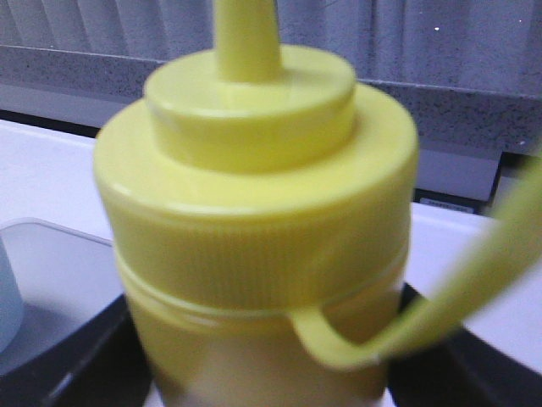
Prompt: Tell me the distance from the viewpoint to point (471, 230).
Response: About 30.2cm.

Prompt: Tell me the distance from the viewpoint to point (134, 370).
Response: About 7.1cm.

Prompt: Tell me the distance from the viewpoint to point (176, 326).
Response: About 7.0cm.

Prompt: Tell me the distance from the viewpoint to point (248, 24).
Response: About 6.4cm.

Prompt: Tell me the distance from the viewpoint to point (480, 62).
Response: About 31.7cm.

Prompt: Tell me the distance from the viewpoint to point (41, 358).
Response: About 7.2cm.

